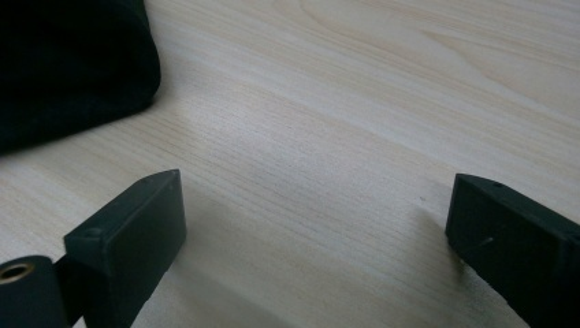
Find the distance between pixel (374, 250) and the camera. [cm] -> 9.8 centimetres
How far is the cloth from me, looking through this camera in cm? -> 12.6 centimetres
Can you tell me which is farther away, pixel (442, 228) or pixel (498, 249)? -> pixel (442, 228)
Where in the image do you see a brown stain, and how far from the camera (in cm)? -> not in frame
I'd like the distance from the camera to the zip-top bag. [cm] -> zip-top bag not found
